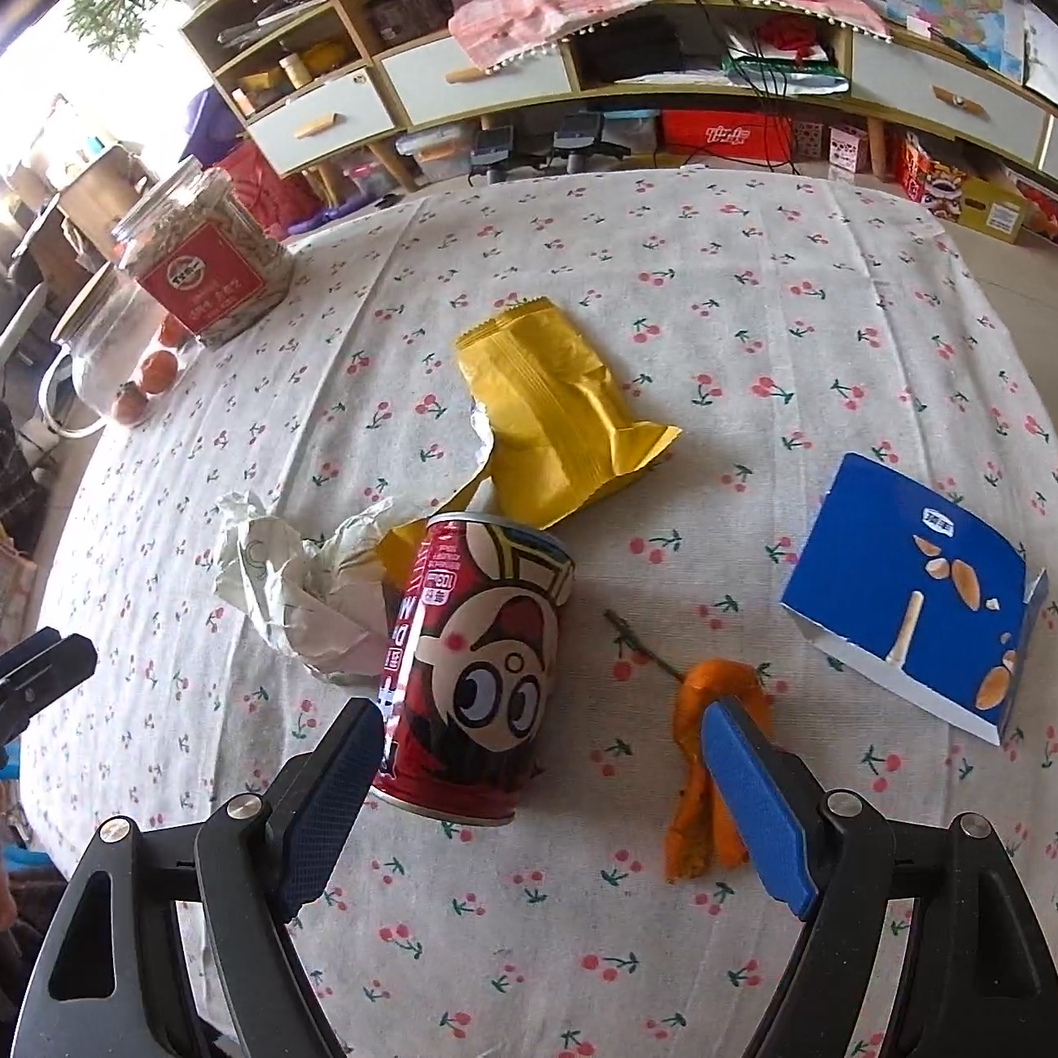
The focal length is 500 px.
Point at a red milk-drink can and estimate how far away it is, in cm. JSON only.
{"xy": [477, 668], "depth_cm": 13.0}
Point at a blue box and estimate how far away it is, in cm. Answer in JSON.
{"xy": [908, 587], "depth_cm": 13.2}
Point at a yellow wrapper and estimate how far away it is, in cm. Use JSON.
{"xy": [558, 408], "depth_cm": 19.0}
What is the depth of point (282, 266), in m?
0.308
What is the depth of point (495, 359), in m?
0.206
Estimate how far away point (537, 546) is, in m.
0.145
